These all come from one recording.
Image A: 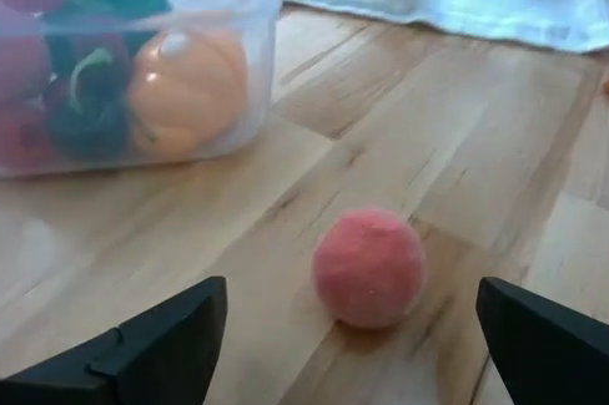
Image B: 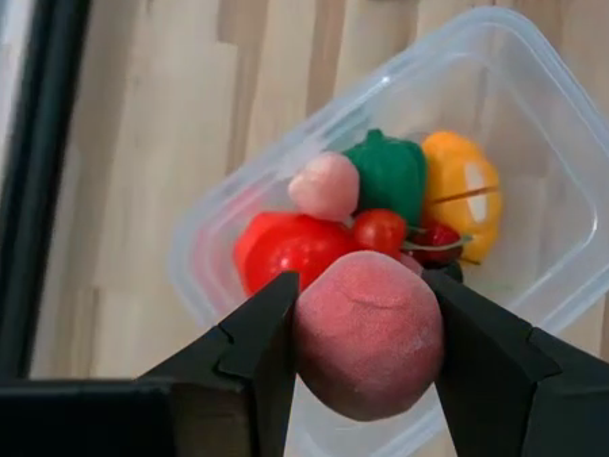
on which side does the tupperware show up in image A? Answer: left
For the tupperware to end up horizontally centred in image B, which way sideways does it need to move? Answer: left
